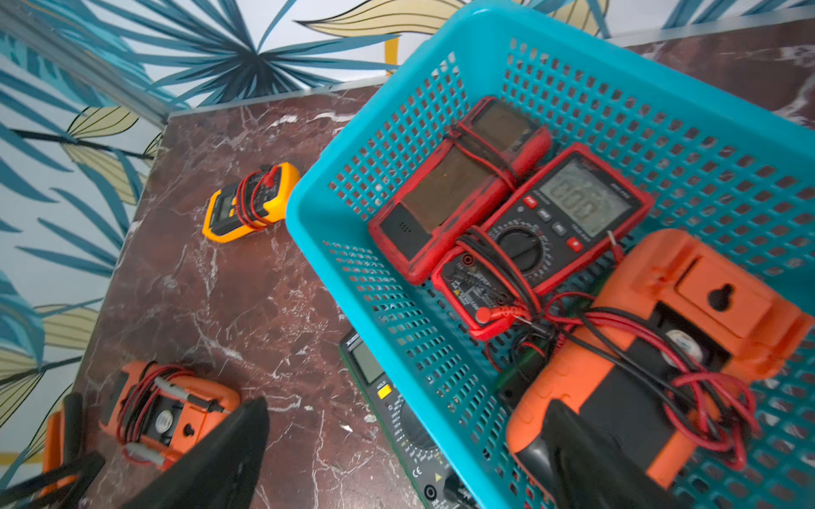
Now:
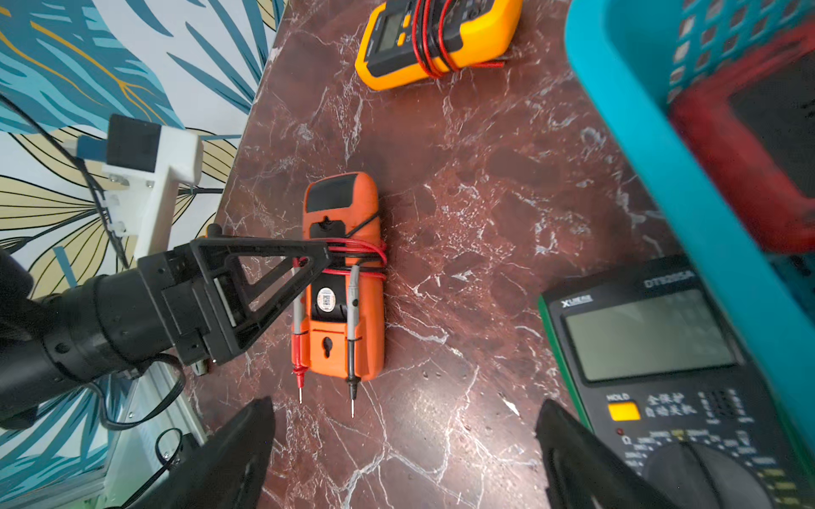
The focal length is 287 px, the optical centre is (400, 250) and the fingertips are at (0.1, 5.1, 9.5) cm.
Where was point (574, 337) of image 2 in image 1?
[359, 361]
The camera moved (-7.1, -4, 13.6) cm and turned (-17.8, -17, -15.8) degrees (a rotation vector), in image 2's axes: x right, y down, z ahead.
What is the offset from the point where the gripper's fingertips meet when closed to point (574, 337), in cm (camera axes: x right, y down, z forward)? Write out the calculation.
Same point in image 1: (359, 361)
Lens distortion: small
Without the rotation = (359, 361) rotated by (17.8, 17, 15.8) degrees = (429, 264)
Parallax in x = 429 - 574 = -145 px
Pixels from centre = 429 - 400 = 29 px
Depth = (focal length * move right - pixels from centre * move ahead) / parallax = (287 * (-7.1) - 29 * 13.6) / (-145) = (-2037.7 - 394.4) / (-145) = -2432.1 / (-145) = 16.8 cm
Right of the camera ~ 10.3 cm
Down from the camera ~ 4.7 cm
From the fingertips = (right, down, depth) - fingertips = (10.3, 4.7, 16.8) - (0.1, 5.1, 9.5) = (10.2, -0.4, 7.3) cm
Would the fingertips close on that exact spot? no
